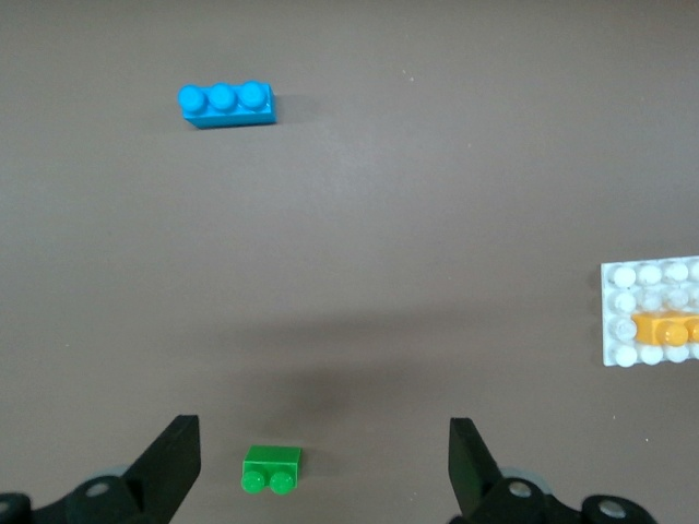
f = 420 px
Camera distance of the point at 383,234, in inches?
19.8in

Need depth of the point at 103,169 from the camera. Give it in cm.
48.6cm

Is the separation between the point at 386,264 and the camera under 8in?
no

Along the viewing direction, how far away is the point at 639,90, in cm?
49.7cm

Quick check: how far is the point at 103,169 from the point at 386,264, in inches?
13.7in

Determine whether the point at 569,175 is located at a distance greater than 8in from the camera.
yes

